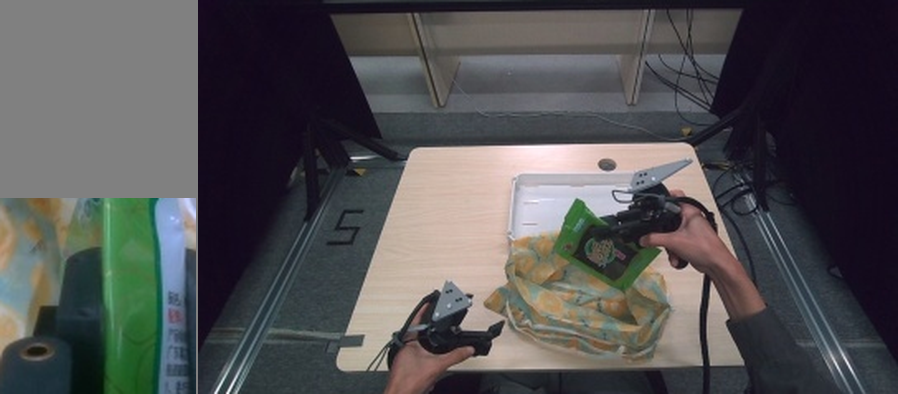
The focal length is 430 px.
Distance of the packet near (134, 253) from the lens, in m?

0.084 metres

Is the distance from the camera to the spot at (34, 241) smaller than the distance from the camera to the spot at (110, 249)? (Y/N)

N

I'd like to know which is nearer the camera: the spot at (0, 269) or the spot at (126, 206).

the spot at (126, 206)

How far is the spot at (75, 320) from where the picture was taken, in m?

0.078 metres

I'd like the distance from the camera to the spot at (85, 275). Report lengths in m.

0.091 metres

